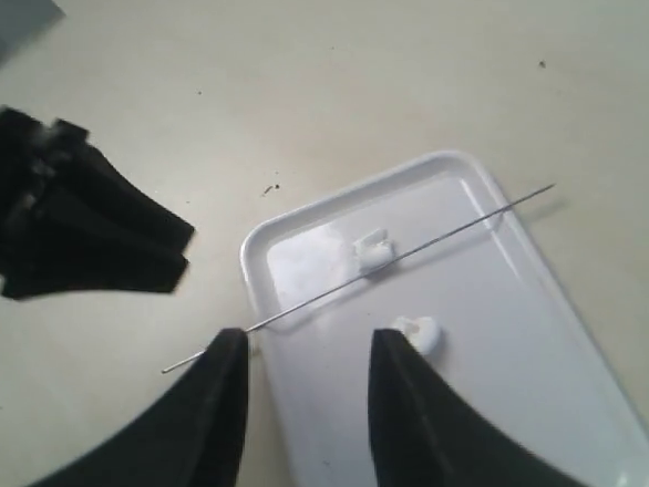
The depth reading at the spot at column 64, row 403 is 15.6 inches.
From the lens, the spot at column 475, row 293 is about 14.7 inches away.
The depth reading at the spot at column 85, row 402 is 15.5 inches.
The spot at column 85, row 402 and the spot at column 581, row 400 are 13.0 inches apart.
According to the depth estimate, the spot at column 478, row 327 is 14.3 inches from the camera.
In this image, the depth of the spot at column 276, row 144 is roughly 18.3 inches.
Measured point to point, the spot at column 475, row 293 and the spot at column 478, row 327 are 0.9 inches apart.
